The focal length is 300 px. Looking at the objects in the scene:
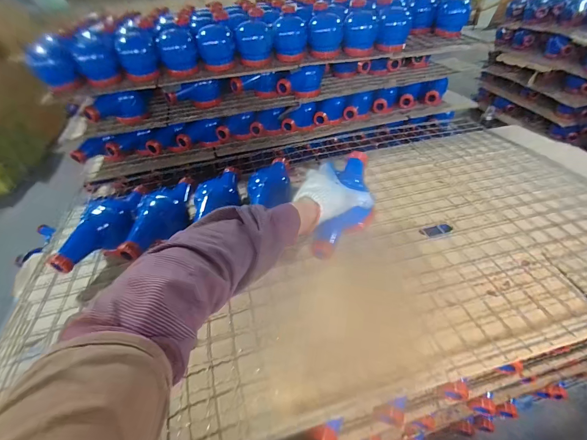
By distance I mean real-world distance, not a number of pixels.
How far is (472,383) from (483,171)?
474 millimetres

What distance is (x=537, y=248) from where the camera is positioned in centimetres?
52.9

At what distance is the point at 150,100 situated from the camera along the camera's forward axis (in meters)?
0.81

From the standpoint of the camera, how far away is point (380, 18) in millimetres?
766

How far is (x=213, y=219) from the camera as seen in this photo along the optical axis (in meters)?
0.34

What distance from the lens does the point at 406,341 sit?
1.401 ft

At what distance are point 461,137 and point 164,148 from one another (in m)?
0.85

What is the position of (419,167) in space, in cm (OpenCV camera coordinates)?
(31.5, -13.3, 74.3)

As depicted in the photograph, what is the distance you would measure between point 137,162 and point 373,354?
778mm

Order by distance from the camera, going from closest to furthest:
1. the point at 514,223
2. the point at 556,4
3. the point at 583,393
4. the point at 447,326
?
1. the point at 447,326
2. the point at 514,223
3. the point at 583,393
4. the point at 556,4

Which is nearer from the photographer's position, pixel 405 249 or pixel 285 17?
pixel 405 249

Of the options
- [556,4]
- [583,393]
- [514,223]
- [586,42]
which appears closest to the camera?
[514,223]

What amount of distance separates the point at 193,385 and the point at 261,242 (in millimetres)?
228

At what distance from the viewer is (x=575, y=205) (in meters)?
0.60

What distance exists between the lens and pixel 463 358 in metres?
0.40

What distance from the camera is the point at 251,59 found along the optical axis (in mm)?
756

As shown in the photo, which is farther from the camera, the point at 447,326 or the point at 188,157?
the point at 188,157

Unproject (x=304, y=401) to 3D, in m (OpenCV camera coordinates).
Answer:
(0.014, 0.233, 0.380)

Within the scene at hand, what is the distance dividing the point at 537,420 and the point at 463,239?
517mm

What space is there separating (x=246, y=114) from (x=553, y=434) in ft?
3.58

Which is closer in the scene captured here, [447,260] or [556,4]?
[447,260]

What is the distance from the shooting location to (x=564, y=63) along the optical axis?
119.7cm

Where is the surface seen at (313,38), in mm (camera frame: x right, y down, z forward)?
(53, -473, 773)
